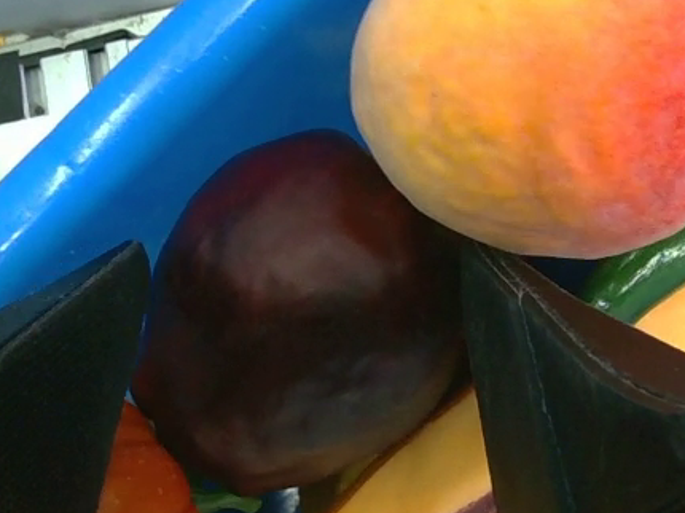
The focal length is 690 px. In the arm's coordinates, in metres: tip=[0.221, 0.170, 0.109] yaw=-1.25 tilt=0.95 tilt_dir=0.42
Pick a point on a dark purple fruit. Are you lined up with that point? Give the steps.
Dark purple fruit: pixel (303, 321)
Where the gripper would land if lowered vertically: (302, 255)
Error right in the image ≈ 0.004 m
Error up in the image ≈ -0.011 m
Image right, in the arm's axes = (cos(yaw), sin(yaw)) = (cos(-1.25), sin(-1.25)) = (0.315, -0.949)
Image up, in the arm's axes = (-sin(yaw), cos(yaw)) = (0.949, 0.315)
Move = error right · image right + error up · image up = 0.004 · (0.315, -0.949) + (-0.011) · (0.949, 0.315) = (-0.009, -0.007) m
Target = tip + move = (0.221, 0.170) + (-0.009, -0.007) = (0.212, 0.163) m
Length of the move = √((-0.009)² + (-0.007)²) = 0.011 m
Lined up (within 0.02 m)? 0.011 < 0.02, so yes
